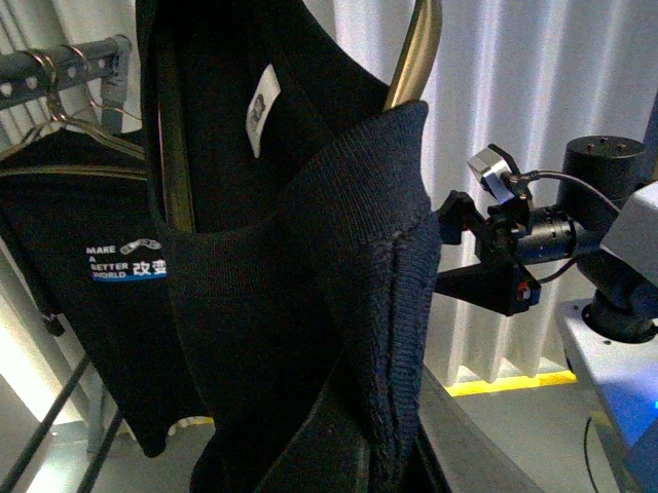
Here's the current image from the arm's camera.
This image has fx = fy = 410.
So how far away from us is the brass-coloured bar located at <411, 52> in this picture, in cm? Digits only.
8.2
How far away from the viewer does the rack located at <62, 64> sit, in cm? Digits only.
51.6
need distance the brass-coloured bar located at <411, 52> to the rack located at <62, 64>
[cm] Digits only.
59.6
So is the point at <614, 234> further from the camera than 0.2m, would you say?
Yep
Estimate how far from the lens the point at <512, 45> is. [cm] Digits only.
86.7
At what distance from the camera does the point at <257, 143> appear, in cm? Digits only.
15.7
